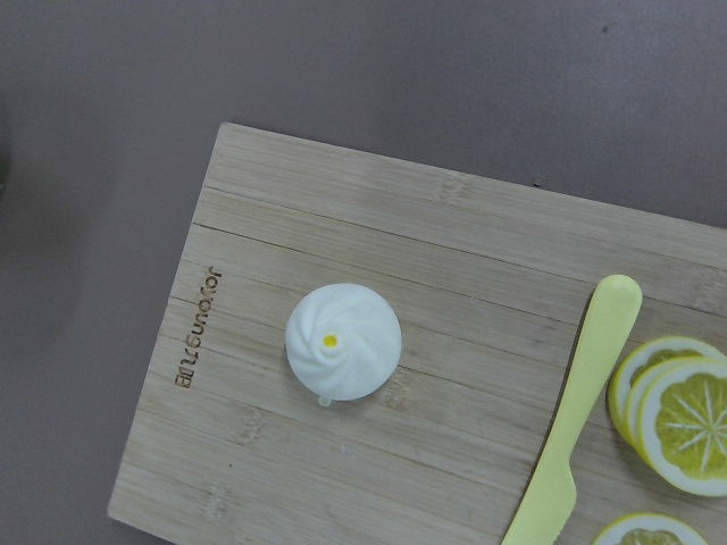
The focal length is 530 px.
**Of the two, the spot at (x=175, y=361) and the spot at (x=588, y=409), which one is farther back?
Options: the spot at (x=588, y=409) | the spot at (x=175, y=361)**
the spot at (x=175, y=361)

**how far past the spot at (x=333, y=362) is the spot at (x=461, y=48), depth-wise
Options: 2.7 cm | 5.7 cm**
5.7 cm

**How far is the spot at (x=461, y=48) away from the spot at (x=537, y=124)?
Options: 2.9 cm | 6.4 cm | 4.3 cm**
6.4 cm

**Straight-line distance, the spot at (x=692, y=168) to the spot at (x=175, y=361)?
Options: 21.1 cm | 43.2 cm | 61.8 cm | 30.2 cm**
30.2 cm

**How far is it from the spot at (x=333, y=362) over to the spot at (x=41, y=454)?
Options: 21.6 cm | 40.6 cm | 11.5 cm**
21.6 cm

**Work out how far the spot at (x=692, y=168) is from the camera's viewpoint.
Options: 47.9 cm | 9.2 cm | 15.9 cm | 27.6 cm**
27.6 cm

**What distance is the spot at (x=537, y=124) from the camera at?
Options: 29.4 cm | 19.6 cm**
29.4 cm

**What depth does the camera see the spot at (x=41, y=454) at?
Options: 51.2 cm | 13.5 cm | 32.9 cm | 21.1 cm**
32.9 cm

